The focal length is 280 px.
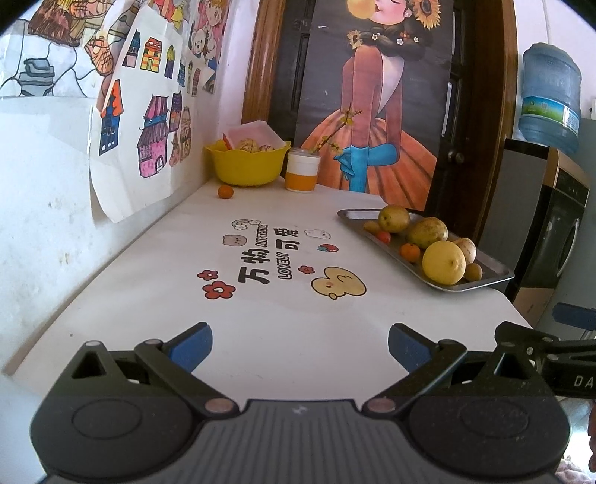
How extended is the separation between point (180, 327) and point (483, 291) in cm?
35.8

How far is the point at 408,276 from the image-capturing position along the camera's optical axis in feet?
1.08

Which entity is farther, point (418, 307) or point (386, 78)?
point (386, 78)

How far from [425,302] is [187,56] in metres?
0.51

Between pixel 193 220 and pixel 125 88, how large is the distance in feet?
0.76

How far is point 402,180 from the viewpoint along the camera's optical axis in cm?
103.3

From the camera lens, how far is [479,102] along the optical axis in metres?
0.82

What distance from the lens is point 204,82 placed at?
473 millimetres

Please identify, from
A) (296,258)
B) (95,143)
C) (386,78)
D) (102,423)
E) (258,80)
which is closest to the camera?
(102,423)

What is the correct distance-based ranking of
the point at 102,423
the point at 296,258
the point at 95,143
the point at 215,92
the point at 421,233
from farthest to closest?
the point at 215,92, the point at 421,233, the point at 296,258, the point at 95,143, the point at 102,423

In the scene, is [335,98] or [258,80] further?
[335,98]

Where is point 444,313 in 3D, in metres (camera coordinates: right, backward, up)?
(0.153, -0.261, -0.058)

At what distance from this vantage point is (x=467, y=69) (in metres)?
0.81

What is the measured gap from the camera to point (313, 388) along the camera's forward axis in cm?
16.3

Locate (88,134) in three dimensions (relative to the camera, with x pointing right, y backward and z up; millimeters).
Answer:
(-194, -179, 115)

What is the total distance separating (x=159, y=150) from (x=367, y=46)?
2.966 feet

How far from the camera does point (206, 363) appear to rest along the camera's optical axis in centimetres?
16.7

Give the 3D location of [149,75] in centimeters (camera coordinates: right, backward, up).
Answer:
(-18.1, -24.1, 22.1)

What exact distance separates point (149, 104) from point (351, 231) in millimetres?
362

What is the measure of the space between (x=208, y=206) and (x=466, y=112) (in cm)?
111.4

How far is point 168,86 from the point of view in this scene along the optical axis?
293mm

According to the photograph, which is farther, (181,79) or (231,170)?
(231,170)

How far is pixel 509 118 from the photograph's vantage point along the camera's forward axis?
2.327ft
